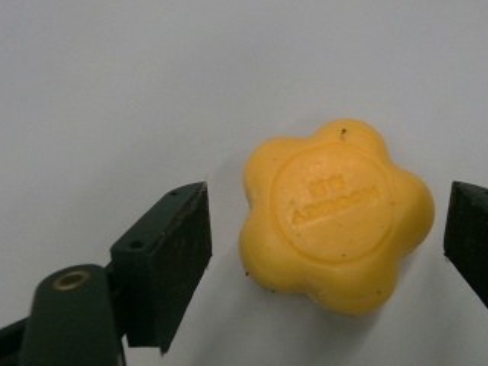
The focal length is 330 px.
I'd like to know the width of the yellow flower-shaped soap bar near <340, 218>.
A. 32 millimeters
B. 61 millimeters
B
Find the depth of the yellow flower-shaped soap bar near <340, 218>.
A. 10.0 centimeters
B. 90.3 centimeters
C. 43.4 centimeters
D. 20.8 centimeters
A
